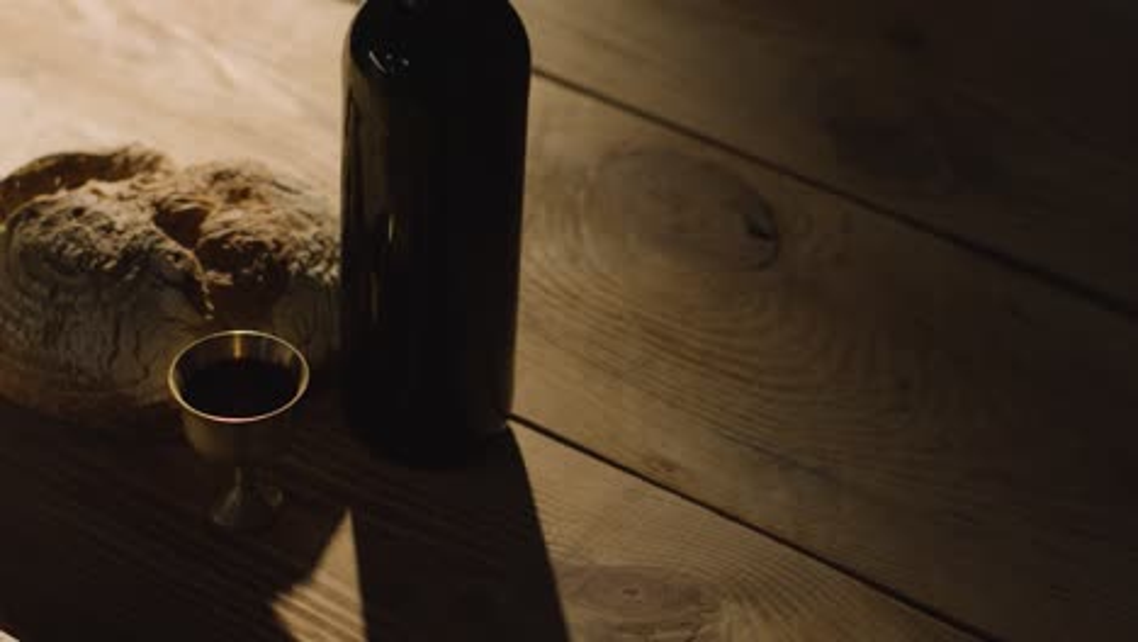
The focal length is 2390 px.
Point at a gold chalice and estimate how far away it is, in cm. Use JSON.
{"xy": [239, 414], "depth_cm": 99.2}
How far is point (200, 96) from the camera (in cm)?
124.0
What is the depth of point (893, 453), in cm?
108.5
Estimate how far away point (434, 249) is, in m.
0.98
